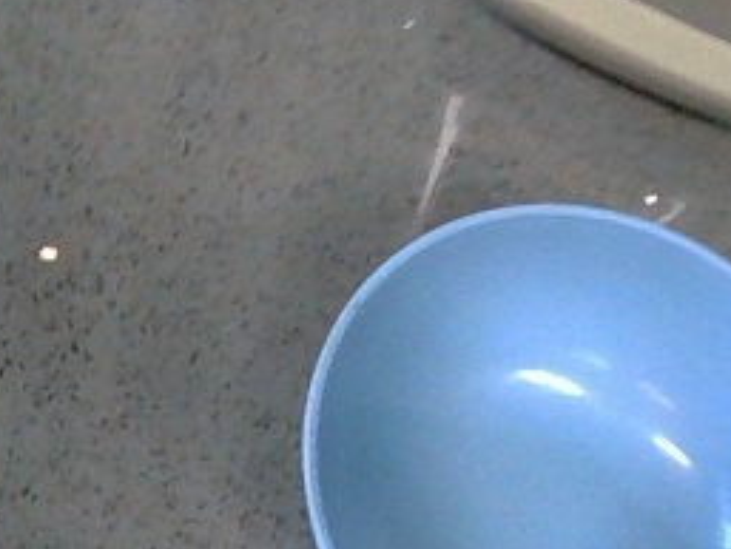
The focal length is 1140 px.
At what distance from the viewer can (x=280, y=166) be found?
0.340 metres

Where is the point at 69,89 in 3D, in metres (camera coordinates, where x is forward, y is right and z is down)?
(0.339, -0.082, -0.051)

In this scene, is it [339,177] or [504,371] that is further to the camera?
[339,177]

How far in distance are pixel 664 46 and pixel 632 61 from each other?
1.2 cm

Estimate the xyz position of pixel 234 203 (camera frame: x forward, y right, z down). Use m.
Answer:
(0.329, -0.036, -0.019)

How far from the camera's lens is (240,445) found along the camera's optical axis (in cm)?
28.9

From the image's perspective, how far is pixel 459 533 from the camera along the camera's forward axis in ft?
0.939

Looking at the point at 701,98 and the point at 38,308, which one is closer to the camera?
the point at 38,308

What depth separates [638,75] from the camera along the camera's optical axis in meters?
0.366

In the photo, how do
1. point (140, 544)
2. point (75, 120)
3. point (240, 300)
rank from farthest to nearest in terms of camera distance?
point (75, 120) → point (240, 300) → point (140, 544)

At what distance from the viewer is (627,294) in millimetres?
290

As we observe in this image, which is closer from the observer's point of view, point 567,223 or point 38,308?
point 567,223

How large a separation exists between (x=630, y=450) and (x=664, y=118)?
0.135 metres

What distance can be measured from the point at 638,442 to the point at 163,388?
12.5cm

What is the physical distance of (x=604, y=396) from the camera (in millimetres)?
302

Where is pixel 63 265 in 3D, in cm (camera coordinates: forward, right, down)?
(30.7, -7.7, -0.1)

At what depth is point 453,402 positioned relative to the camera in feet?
0.964

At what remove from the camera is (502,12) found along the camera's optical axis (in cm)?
39.3

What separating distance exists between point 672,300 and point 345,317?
93 millimetres

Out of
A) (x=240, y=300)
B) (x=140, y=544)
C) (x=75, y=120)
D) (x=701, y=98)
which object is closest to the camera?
(x=140, y=544)

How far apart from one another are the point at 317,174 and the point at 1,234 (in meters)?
0.088

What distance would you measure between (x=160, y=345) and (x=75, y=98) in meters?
0.083

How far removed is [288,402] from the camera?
0.298 metres
